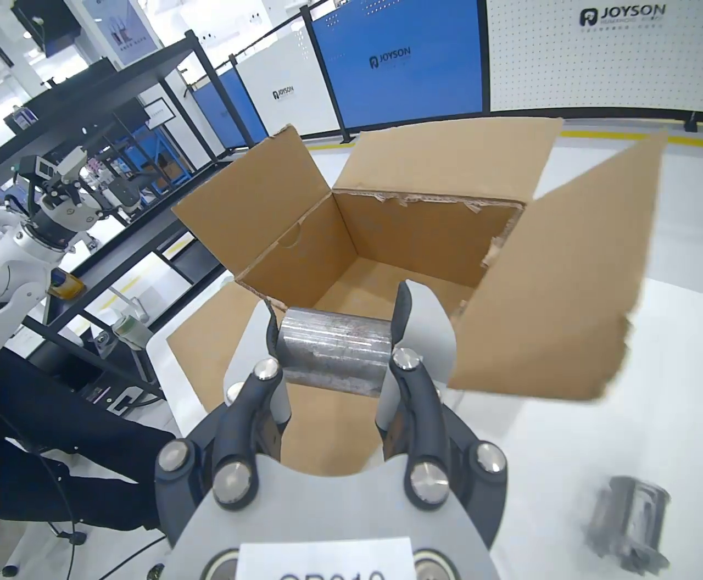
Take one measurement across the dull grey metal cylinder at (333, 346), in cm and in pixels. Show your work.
Actual size: about 3.3 cm
Edges: (326, 389), (339, 313)
Size in pixels = sqrt((339 - 326)^2 + (389 - 313)^2) = 77 px
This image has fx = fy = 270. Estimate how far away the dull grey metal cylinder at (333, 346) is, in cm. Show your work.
Depth = focal length * actual size / size in pixels = 270 * 3.3 / 77 = 11.6 cm
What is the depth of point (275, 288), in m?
0.453
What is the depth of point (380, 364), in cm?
11.0
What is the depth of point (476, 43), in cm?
160.5
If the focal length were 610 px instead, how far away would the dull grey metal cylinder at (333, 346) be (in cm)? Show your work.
Depth = focal length * actual size / size in pixels = 610 * 3.3 / 77 = 26.1 cm
